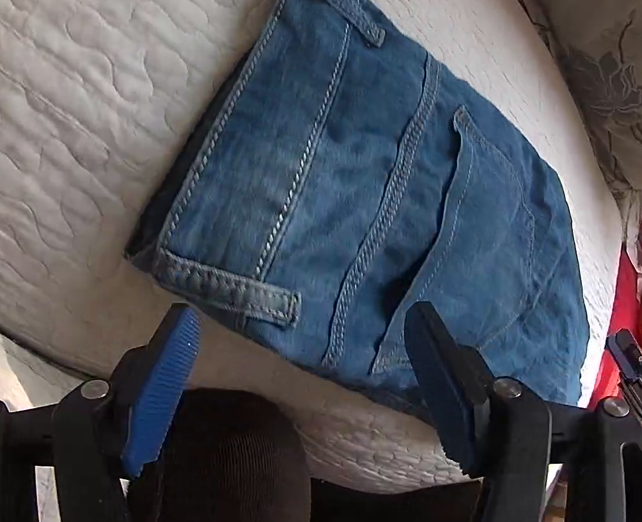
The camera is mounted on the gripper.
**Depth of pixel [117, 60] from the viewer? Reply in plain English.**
Relative to the camera, pixel [117, 60] sits at a depth of 13.8 centimeters.

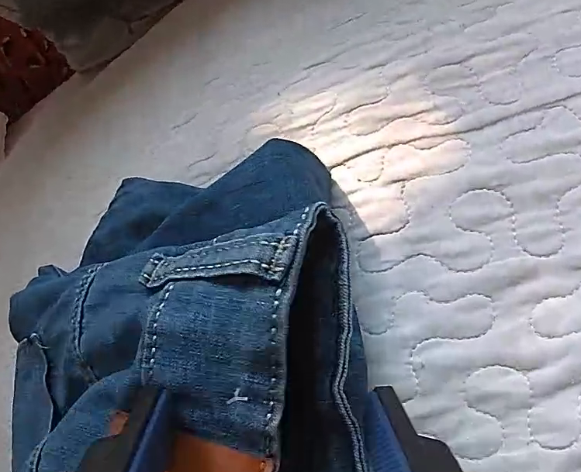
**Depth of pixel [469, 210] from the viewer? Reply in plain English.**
Relative to the camera, pixel [469, 210] sits at a depth of 16.8 centimeters.

